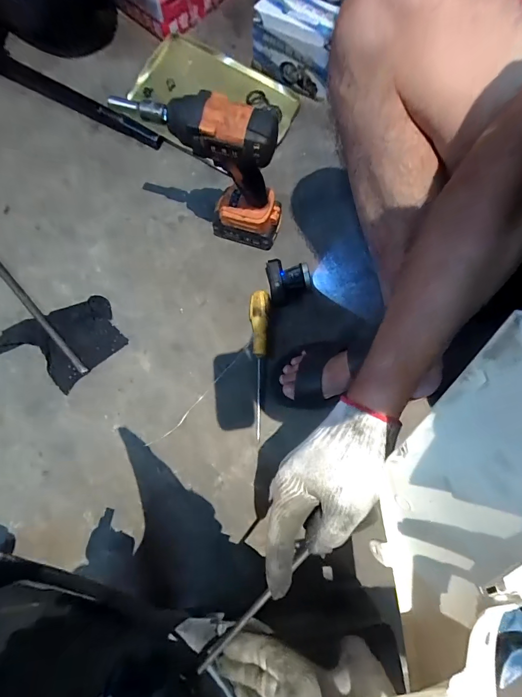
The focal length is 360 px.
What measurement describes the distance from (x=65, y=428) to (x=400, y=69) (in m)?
0.64

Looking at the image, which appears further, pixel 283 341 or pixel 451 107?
pixel 283 341

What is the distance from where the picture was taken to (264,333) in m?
0.59

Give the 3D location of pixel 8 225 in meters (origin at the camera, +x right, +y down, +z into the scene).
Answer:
(-0.466, -0.227, 0.662)

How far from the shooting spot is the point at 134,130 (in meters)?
0.69

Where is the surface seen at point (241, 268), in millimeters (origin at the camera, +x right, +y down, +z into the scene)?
(-35, -144, 646)

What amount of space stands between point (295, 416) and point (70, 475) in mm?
372

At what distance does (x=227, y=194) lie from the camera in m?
0.60

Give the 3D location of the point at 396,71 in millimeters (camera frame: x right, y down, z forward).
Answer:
(115, -235, 304)

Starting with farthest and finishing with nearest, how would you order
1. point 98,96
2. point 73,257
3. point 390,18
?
1. point 98,96
2. point 73,257
3. point 390,18

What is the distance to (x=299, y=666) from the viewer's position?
27.7 centimetres

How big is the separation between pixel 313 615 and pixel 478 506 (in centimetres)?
33.0

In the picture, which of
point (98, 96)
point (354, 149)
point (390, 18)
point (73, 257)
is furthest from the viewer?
point (98, 96)

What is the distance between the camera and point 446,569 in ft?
0.79

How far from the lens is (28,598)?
0.552 ft

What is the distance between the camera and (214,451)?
0.58 metres

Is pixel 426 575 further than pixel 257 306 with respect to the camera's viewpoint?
No

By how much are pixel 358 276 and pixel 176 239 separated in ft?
1.12

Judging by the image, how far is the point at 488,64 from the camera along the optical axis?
0.30m

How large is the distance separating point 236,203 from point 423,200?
31.2 cm

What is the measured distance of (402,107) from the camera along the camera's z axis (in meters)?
0.32

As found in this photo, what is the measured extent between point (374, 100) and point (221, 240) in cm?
37.4

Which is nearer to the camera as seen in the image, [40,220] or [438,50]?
[438,50]
